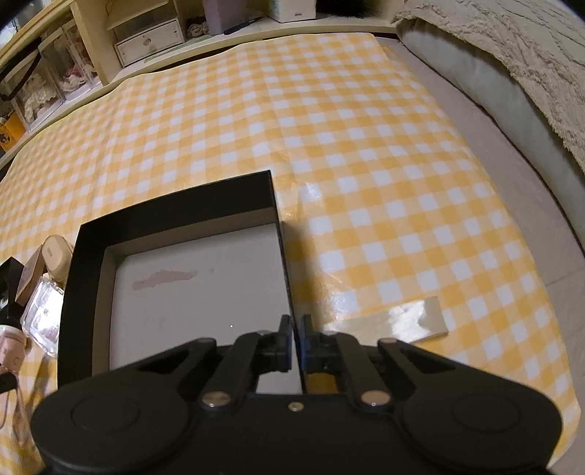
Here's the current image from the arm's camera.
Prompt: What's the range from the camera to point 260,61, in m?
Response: roughly 0.385 metres

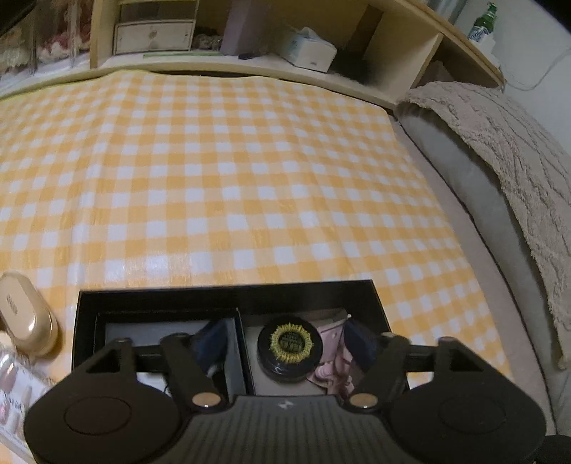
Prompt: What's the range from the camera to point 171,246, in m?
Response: roughly 0.219 metres

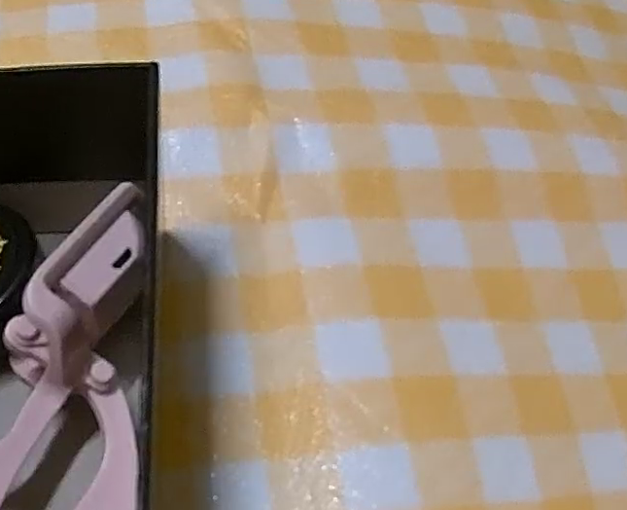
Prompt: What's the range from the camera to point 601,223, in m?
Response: roughly 0.256 metres

